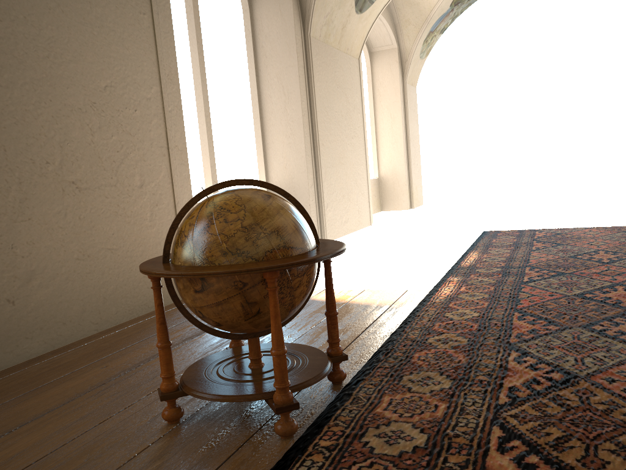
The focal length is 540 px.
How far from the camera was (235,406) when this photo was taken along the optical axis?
3.48 meters

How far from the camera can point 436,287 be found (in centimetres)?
625

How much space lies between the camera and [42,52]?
5111 mm

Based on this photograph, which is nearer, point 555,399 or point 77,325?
point 555,399

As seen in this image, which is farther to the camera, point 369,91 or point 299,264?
point 369,91

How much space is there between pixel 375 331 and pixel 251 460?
7.39 ft

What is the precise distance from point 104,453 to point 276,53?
910cm

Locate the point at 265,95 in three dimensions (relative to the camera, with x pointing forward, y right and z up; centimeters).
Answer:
(1088, -96, 302)

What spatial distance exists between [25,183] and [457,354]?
4023 millimetres

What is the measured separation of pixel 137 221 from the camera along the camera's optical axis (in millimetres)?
6215

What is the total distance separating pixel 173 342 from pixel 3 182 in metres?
2.04

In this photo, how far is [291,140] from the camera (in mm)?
10798

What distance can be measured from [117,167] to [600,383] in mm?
5011

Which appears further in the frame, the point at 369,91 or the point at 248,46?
the point at 369,91

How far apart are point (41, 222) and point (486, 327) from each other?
4.13 meters

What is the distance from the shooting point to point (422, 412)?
311cm

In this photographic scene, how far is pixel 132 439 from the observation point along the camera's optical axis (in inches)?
124

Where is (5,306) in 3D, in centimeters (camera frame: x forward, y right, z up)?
(470, -267, -53)

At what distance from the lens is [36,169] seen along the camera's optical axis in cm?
502

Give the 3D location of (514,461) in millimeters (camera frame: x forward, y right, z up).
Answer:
(2525, 938, -1005)

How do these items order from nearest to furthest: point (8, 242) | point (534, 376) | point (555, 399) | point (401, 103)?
1. point (555, 399)
2. point (534, 376)
3. point (8, 242)
4. point (401, 103)

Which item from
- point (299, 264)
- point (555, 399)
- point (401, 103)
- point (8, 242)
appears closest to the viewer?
point (299, 264)

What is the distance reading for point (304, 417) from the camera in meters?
3.24
